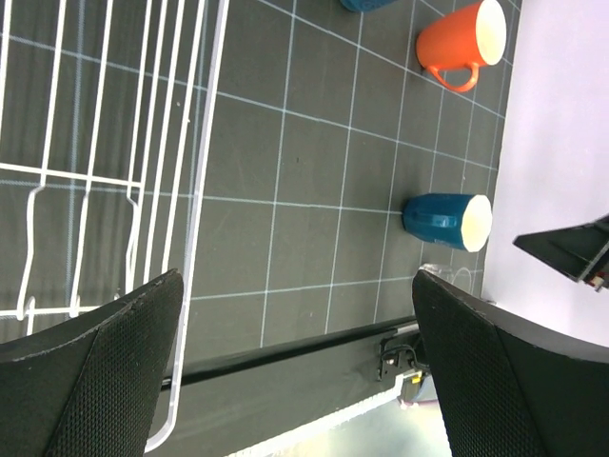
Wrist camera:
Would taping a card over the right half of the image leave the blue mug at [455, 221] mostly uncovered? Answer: no
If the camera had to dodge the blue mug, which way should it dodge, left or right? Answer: left
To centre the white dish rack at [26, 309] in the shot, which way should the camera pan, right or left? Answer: left
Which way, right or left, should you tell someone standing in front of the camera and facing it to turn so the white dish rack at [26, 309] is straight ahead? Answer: right
